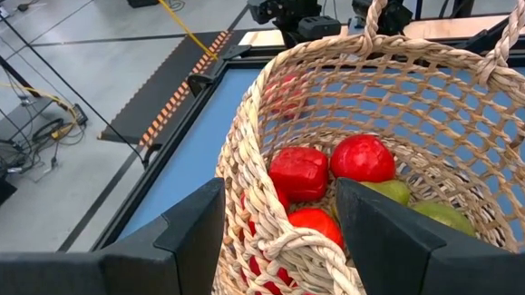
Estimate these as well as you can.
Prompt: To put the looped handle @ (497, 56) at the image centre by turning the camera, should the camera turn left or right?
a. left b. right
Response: b

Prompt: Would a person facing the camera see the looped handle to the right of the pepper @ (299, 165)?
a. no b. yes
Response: a

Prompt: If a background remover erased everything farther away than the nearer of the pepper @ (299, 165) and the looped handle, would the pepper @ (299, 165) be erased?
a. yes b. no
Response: a

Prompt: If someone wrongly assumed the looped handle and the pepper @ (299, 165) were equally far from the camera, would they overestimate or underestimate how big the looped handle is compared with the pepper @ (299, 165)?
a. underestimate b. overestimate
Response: b

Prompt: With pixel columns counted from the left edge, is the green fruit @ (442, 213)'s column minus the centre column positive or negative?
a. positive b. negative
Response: a

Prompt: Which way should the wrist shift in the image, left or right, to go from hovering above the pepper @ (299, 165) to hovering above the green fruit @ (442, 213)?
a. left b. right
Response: b

